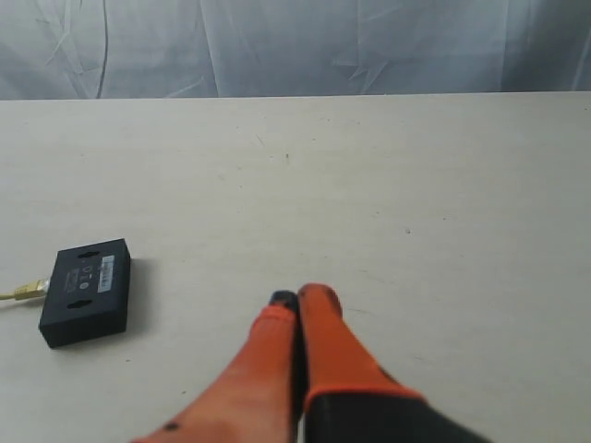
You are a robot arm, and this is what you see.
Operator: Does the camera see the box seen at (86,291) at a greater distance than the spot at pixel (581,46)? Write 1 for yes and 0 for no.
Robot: 0
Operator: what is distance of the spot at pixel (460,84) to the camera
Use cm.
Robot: Somewhere near 75.7 centimeters.
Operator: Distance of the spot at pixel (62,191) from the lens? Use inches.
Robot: Roughly 20.0 inches from the viewpoint.
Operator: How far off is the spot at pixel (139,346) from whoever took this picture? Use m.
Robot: It's about 0.326 meters away.
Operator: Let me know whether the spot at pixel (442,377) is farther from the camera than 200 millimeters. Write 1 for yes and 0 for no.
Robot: 1
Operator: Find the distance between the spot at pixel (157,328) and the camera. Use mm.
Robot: 339 millimeters from the camera.
